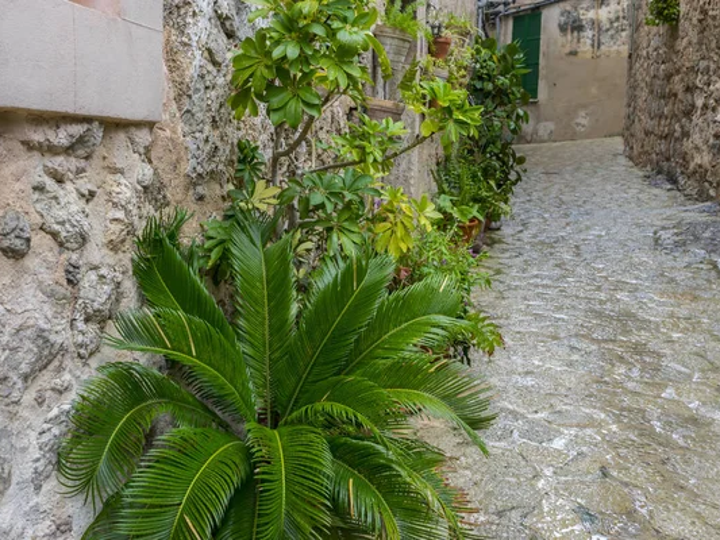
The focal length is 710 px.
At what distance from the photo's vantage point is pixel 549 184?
1085 cm

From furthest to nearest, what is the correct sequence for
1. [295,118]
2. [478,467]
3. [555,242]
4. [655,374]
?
1. [555,242]
2. [655,374]
3. [478,467]
4. [295,118]

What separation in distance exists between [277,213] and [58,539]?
4.54ft

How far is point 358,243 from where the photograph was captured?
2.91 m

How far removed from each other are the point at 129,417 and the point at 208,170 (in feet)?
3.53

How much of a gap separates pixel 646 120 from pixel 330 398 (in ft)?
34.6

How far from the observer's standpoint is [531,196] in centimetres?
1005

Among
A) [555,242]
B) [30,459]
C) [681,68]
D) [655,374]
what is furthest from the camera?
[681,68]

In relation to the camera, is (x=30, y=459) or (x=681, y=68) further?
(x=681, y=68)

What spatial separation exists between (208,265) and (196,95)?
606 mm

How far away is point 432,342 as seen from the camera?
8.20 ft

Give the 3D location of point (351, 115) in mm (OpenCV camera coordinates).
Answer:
(-56, -1057, 4856)

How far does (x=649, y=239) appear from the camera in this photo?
7259 millimetres

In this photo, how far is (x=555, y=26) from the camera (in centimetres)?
1642

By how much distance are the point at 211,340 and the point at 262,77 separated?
0.95 m

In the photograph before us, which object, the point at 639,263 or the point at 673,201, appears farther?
the point at 673,201

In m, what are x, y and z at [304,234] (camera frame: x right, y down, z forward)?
(-0.25, -0.16, 3.24)

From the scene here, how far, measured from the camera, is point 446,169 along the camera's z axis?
7.79 meters

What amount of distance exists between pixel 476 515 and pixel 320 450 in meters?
1.09

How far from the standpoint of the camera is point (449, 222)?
252 inches

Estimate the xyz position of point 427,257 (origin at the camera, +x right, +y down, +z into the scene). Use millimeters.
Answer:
(431, -82, 4551)

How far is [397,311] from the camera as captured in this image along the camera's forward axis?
8.09ft

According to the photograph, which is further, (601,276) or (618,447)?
(601,276)
